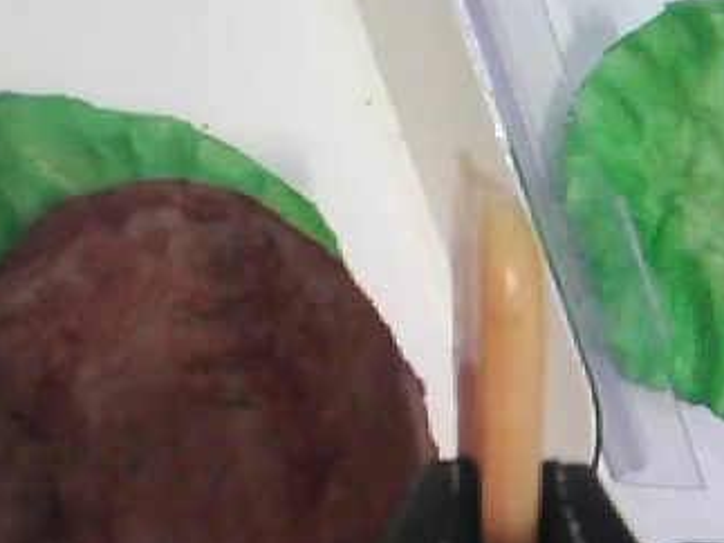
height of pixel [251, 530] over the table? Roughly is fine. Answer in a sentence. Relative to the table, the height of pixel [251, 530] is 4 cm.
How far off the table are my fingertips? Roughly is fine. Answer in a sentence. The tool tip's height over the table is 11 cm.
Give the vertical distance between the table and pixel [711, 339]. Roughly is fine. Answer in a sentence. Measured up from the table, pixel [711, 339] is at 2 cm.
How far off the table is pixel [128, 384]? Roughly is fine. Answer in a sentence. Pixel [128, 384] is 4 cm above the table.
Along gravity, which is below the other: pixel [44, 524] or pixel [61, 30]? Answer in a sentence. The one that's lower is pixel [61, 30].
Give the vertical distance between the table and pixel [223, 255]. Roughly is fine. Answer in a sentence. Pixel [223, 255] is 4 cm above the table.
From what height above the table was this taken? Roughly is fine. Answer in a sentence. The camera is 21 cm above the table.
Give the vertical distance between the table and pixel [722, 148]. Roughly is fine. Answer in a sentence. Relative to the table, the height of pixel [722, 148] is 4 cm.
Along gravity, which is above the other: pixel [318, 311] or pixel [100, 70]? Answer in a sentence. Of pixel [318, 311] and pixel [100, 70], pixel [318, 311] is higher.
